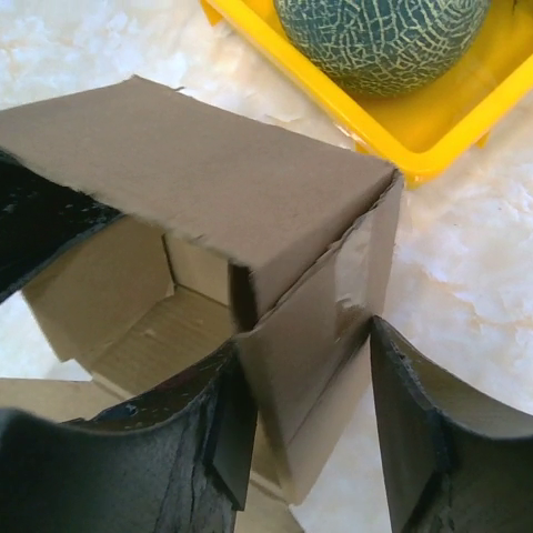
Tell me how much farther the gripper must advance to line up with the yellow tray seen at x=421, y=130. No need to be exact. approximately 7 inches
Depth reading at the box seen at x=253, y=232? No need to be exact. approximately 4 inches
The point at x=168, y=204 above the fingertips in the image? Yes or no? yes
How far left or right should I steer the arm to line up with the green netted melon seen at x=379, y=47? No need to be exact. 1 inch to the right
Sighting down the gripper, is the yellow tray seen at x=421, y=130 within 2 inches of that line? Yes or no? no
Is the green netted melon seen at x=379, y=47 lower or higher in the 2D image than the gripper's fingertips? higher
